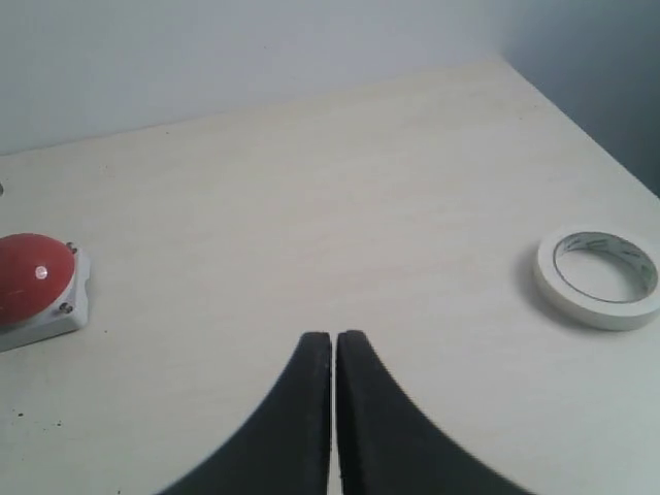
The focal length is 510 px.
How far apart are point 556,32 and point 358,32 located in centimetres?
30.3

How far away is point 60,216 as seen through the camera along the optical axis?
56.9 centimetres

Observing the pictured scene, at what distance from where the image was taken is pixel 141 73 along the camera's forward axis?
2.082ft

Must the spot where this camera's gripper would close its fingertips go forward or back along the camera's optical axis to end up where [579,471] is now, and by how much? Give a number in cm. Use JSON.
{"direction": "forward", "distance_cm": 21.0}

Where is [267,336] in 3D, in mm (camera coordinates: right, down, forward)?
(-51, 92, 430)

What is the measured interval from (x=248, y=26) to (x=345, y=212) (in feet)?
0.900

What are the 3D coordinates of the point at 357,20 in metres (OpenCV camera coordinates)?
(0.037, -0.266, 0.654)

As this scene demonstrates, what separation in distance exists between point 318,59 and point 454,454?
2.169 ft

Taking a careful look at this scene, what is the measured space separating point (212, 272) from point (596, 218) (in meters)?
0.373

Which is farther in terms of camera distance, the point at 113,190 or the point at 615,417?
the point at 113,190

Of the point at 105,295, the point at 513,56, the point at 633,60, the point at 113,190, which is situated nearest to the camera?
the point at 105,295

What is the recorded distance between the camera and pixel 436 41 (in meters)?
0.705

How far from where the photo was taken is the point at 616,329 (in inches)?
15.73

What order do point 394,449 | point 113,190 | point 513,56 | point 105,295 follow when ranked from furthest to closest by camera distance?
point 513,56 > point 113,190 > point 105,295 > point 394,449

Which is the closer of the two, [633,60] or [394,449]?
[394,449]

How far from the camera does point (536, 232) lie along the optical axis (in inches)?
19.20

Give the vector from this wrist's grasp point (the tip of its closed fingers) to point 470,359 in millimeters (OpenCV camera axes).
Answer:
(109, 69, 277)

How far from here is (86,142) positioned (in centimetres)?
67.2

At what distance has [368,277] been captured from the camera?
46.6 centimetres

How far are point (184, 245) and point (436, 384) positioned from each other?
0.283 m

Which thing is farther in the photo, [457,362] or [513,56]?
[513,56]

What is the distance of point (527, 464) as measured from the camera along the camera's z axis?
33.7cm

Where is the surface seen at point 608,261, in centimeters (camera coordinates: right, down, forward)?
(24.7, 3.0, 45.2)

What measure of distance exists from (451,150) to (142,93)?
1.289ft

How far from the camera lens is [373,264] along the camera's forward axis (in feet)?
1.569

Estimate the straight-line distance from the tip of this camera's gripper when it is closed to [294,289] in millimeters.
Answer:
347

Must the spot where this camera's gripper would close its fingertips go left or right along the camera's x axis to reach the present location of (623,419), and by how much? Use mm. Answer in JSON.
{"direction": "right", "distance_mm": 201}
